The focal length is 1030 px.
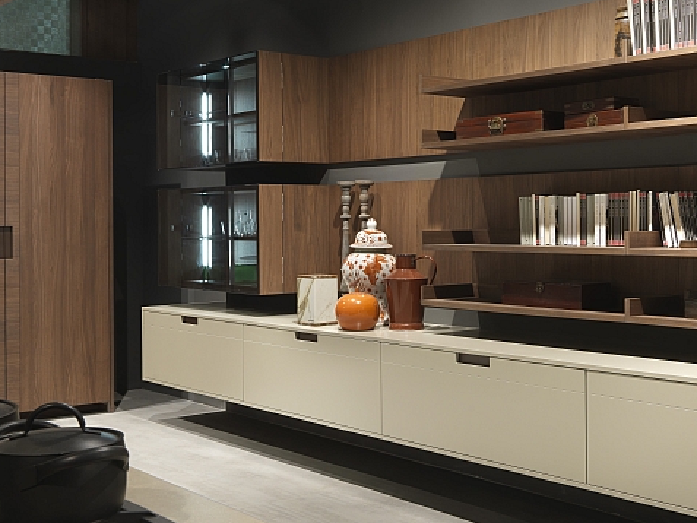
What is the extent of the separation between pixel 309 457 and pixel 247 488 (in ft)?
1.97

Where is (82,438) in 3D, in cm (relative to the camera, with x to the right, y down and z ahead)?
(-33, 22, 133)

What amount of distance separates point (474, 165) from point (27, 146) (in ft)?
9.49

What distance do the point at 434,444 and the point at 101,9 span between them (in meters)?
4.36

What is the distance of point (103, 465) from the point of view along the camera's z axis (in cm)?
130

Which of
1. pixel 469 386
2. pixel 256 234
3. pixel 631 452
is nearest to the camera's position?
pixel 631 452

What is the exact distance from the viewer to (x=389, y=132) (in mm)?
5111

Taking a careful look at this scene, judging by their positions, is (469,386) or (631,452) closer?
(631,452)

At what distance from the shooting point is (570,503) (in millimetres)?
4231

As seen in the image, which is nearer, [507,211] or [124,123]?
[507,211]

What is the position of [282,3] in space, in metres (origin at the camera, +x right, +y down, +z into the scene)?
(-0.37, -1.47, 5.89)

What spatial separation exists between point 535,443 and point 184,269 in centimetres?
290

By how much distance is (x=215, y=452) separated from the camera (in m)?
5.36

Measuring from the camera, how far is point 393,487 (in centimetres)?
459

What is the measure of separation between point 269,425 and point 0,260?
1838 mm

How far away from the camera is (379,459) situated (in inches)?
201

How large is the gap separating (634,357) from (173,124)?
3.31 meters

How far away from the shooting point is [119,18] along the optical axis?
7.20 m

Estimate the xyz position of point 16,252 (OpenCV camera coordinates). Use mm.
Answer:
(-1936, -58, 6185)

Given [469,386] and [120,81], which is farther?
[120,81]

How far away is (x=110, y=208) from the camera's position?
255 inches

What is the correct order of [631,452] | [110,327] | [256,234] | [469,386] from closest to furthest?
[631,452], [469,386], [256,234], [110,327]

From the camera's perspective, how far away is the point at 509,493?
4.44 meters
